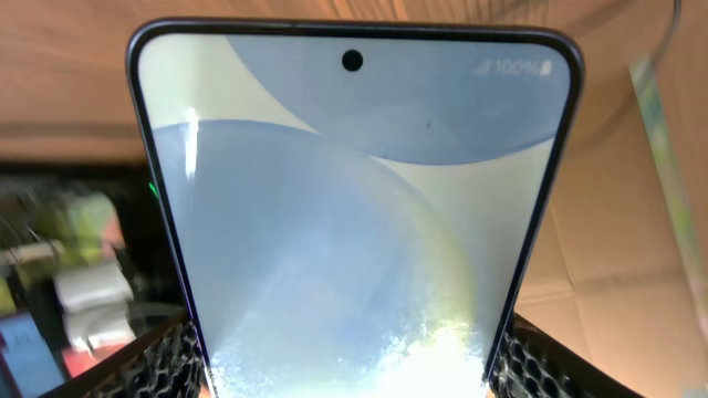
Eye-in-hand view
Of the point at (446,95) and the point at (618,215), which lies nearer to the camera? the point at (446,95)
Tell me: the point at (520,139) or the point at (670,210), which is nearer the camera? the point at (520,139)
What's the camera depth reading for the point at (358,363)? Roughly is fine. 9 centimeters
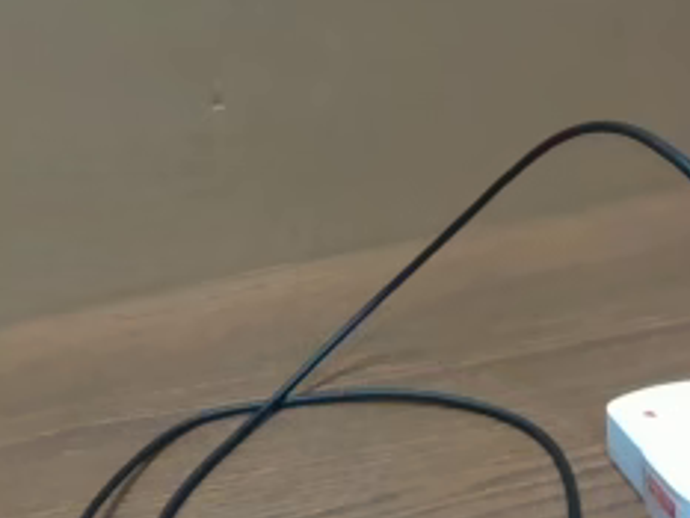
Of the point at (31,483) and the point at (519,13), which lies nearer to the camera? the point at (31,483)
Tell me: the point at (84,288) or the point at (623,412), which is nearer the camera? the point at (623,412)
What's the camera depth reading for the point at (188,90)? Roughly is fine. 59 centimeters
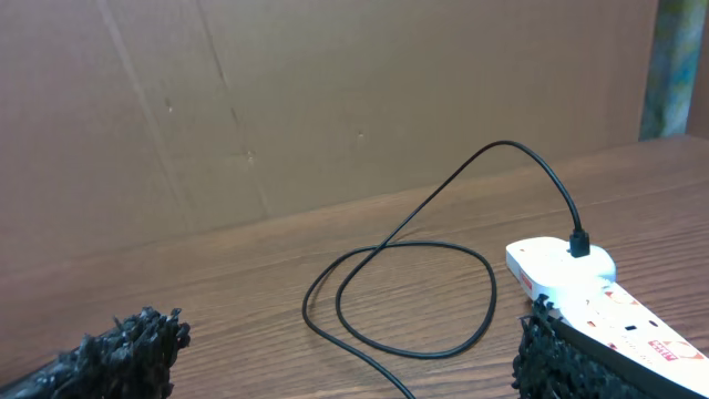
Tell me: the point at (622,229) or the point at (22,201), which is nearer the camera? the point at (622,229)
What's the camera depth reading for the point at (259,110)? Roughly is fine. 59 centimeters
